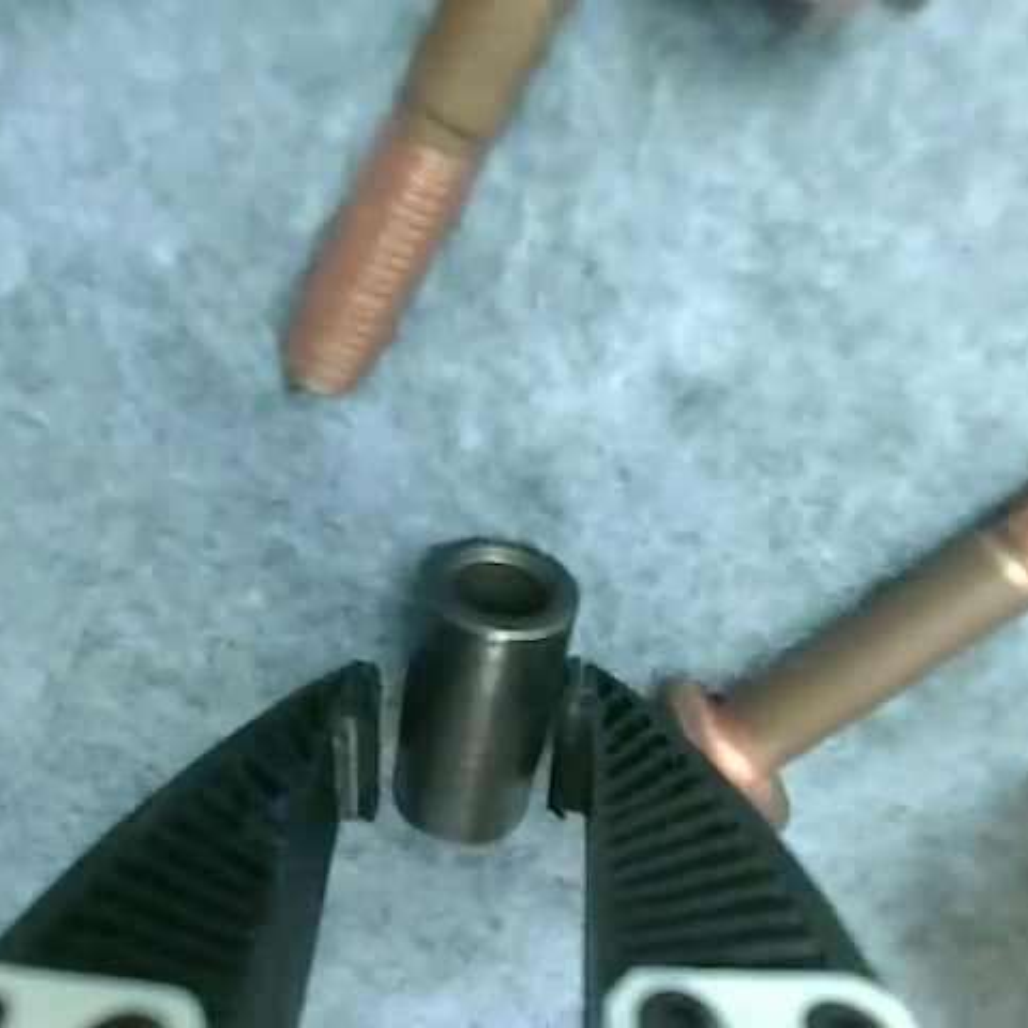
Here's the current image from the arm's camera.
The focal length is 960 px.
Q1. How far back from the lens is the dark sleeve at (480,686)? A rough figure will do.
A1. 10 cm

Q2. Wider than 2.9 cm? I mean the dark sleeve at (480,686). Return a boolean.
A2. false

